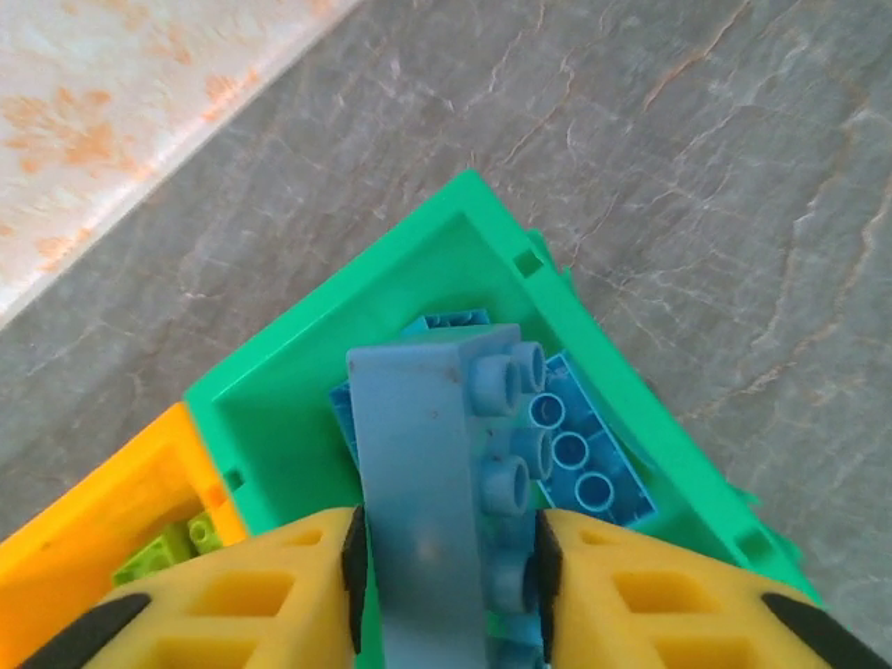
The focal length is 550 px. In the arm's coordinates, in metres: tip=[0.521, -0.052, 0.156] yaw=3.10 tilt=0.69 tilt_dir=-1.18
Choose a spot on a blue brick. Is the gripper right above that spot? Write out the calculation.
Blue brick: at (441, 396)
Where the gripper would land: (453, 534)
Error right in the image ≈ 0.004 m
Error up in the image ≈ 0.023 m
Image right, in the arm's axes = (cos(yaw), sin(yaw)) = (cos(3.10), sin(3.10)) = (-0.999, 0.042)
Image up, in the arm's axes = (-sin(yaw), cos(yaw)) = (-0.042, -0.999)
Move = error right × image right + error up × image up = 0.004 × (-0.999, 0.042) + 0.023 × (-0.042, -0.999) = (-0.005, -0.023) m
Goal = tip + move = (0.521, -0.052) + (-0.005, -0.023) = (0.516, -0.075) m
Distance to move = √((-0.005)² + (-0.023)²) = 0.024 m
Lined up (within 0.02 m)? 0.024 ≥ 0.02, so no
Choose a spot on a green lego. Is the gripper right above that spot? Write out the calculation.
Green lego: at (169, 549)
Where the gripper would land: (453, 534)
Error right in the image ≈ -0.160 m
Error up in the image ≈ -0.035 m
Image right, in the arm's axes = (cos(yaw), sin(yaw)) = (cos(3.10), sin(3.10)) = (-0.999, 0.042)
Image up, in the arm's axes = (-sin(yaw), cos(yaw)) = (-0.042, -0.999)
Move = error right × image right + error up × image up = -0.160 × (-0.999, 0.042) + (-0.035) × (-0.042, -0.999) = (0.161, 0.028) m
Goal = tip + move = (0.521, -0.052) + (0.161, 0.028) = (0.682, -0.024) m
Distance to move = √(0.161² + 0.028²) = 0.163 m
Lined up (within 0.02 m)? 0.163 ≥ 0.02, so no
